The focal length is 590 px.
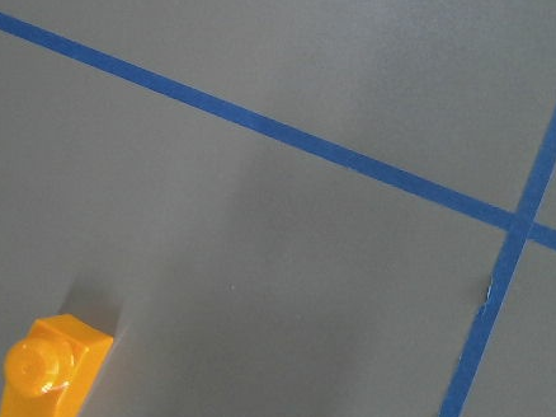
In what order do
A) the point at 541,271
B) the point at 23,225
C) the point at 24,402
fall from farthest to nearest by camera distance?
1. the point at 23,225
2. the point at 541,271
3. the point at 24,402

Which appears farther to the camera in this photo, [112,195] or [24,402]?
[112,195]

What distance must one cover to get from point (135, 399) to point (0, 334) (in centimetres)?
8.5

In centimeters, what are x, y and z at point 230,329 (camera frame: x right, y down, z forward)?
(-2.6, 6.5, 32.0)

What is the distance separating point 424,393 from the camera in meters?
0.31

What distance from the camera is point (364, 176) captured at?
0.32 m

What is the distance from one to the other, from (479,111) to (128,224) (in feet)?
0.67

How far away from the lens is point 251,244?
32.4cm

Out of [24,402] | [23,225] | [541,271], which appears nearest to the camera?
[24,402]

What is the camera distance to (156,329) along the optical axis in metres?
0.32

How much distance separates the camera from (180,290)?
0.32 metres

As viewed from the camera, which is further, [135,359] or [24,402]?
[135,359]

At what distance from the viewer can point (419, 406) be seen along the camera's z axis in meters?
0.31

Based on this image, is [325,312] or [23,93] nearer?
[325,312]

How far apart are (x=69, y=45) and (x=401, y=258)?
22.9cm

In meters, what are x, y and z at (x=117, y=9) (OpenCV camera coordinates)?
(-0.096, -0.119, 0.342)

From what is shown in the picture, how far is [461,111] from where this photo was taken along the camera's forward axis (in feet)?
1.06

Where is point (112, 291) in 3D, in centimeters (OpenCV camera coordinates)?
(-9.2, 4.6, 32.6)

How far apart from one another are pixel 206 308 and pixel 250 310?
2.4cm

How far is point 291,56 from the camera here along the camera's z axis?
33.2cm

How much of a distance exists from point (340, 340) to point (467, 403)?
71 mm

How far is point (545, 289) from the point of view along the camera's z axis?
31.2 cm

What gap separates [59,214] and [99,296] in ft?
0.17
